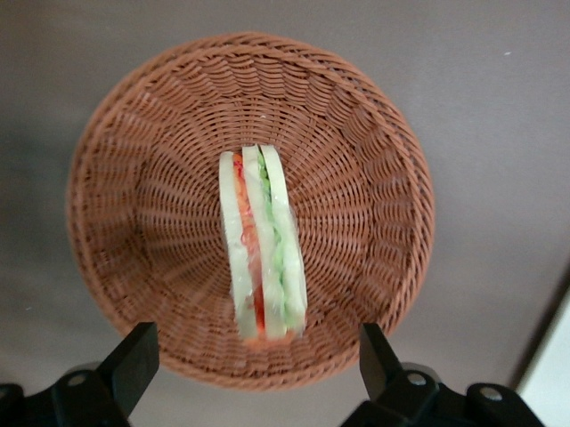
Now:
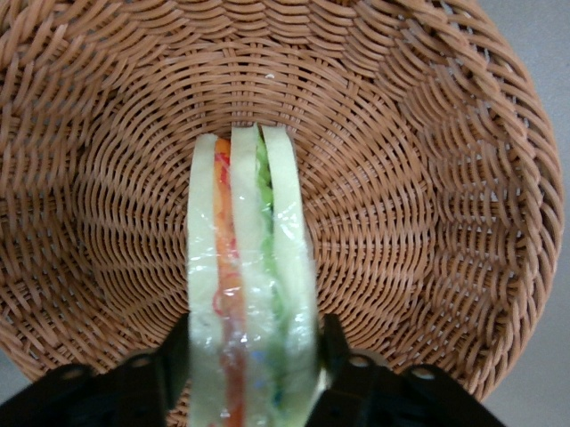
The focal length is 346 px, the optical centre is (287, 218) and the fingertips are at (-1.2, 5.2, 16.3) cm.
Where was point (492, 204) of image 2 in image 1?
[397, 186]
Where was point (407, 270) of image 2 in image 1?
[356, 237]
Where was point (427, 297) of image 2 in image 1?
[371, 256]
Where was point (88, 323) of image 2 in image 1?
[143, 283]
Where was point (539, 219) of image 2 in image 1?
[417, 191]
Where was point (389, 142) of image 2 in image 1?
[337, 154]
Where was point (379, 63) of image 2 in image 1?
[326, 108]
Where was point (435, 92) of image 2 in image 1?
[357, 123]
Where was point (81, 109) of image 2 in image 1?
[146, 140]
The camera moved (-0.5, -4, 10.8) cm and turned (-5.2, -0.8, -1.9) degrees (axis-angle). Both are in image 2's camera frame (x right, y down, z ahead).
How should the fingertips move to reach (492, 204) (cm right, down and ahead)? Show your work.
In image 1: (397, 186)
Lens distortion: small
Without the rotation = (397, 186) rotated by (5.2, 0.8, 1.9) degrees = (405, 158)
Parallax in x = 405 - 492 = -87 px
Pixels from centre = 405 - 287 = 118 px
Depth = (focal length * move right - pixels from centre * move ahead) / parallax = (346 * (-0.5) - 118 * 10.8) / (-87) = (-173 - 1274.4) / (-87) = -1447.4 / (-87) = 16.6 cm
Right of the camera = (x - centre x) * depth / focal length = (492 - 287) * 16.6 / 346 = 9.8 cm
Down from the camera = (y - centre y) * depth / focal length = (204 - 218) * 16.6 / 346 = -0.7 cm
From the fingertips = (right, down, depth) - fingertips = (9.8, -0.7, 16.6) - (-1.2, 5.2, 16.3) = (11.0, -5.9, 0.3) cm
Would the fingertips close on that exact spot? no
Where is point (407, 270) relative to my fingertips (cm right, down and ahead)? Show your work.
In image 1: (356, 237)
Lens distortion: small
Without the rotation = (356, 237) rotated by (5.2, 0.8, 1.9) degrees = (361, 208)
Parallax in y = 208 - 270 = -62 px
Pixels from centre = 208 - 218 = -10 px
Depth = (focal length * move down - pixels from centre * move ahead) / parallax = (346 * (-4) - (-10) * 10.8) / (-62) = (-1384 - (-108)) / (-62) = -1276 / (-62) = 20.6 cm
Right of the camera = (x - centre x) * depth / focal length = (407 - 287) * 20.6 / 346 = 7.1 cm
Down from the camera = (y - centre y) * depth / focal length = (270 - 218) * 20.6 / 346 = 3.1 cm
From the fingertips = (right, down, depth) - fingertips = (7.1, 3.1, 20.6) - (-1.2, 5.2, 16.3) = (8.3, -2.1, 4.3) cm
Would the fingertips close on that exact spot? no
